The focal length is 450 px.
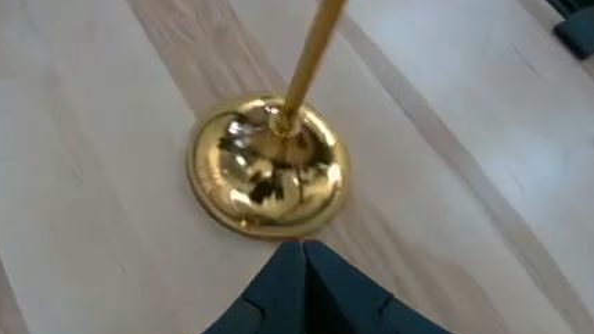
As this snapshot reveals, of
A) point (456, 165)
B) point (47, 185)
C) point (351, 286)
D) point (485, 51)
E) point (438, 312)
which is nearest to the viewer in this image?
point (351, 286)

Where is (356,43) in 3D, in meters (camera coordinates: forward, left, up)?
(0.294, -0.037, 0.078)

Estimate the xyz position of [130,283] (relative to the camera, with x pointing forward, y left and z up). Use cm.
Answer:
(18.9, 7.3, -5.1)

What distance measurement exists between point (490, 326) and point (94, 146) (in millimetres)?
216

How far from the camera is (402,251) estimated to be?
23.4 cm

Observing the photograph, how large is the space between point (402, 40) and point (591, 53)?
14.9 centimetres

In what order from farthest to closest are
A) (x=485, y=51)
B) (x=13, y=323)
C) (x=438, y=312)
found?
(x=485, y=51)
(x=438, y=312)
(x=13, y=323)

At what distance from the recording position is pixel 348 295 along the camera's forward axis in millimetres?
75

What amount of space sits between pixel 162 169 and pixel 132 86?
52 millimetres

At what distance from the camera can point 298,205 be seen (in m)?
0.219

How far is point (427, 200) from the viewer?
25.3cm

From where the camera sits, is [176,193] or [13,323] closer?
[13,323]

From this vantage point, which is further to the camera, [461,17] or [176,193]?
[461,17]

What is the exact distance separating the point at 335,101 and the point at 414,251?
0.314 ft

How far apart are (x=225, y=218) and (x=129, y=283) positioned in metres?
0.052

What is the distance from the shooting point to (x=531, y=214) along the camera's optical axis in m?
0.268

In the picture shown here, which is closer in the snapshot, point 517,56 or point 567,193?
point 567,193

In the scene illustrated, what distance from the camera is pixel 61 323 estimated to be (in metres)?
0.174

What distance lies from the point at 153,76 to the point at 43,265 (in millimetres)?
113

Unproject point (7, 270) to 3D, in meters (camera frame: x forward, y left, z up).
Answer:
(0.178, 0.122, -0.044)

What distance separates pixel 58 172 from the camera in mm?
203

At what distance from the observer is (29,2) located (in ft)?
0.793

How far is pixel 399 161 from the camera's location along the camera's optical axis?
0.260m
